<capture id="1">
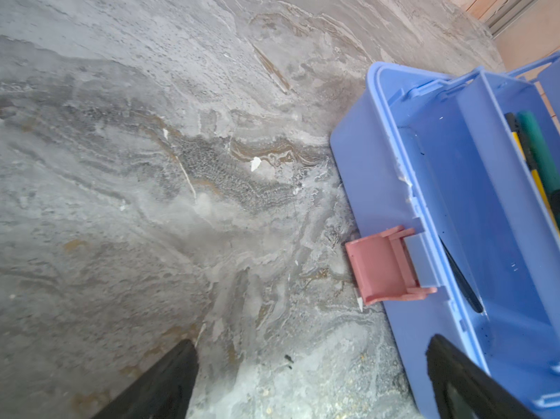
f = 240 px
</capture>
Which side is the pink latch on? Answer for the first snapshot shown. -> Right
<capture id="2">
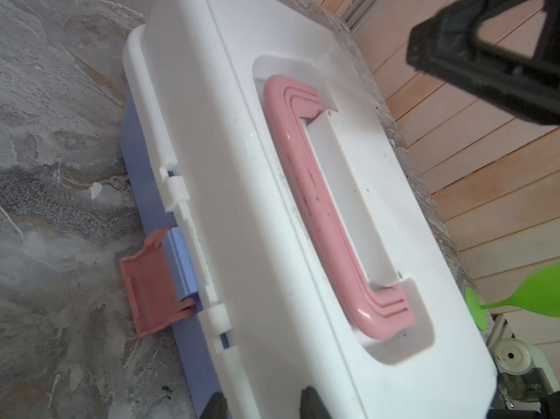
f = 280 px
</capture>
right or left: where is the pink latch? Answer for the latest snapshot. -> Left
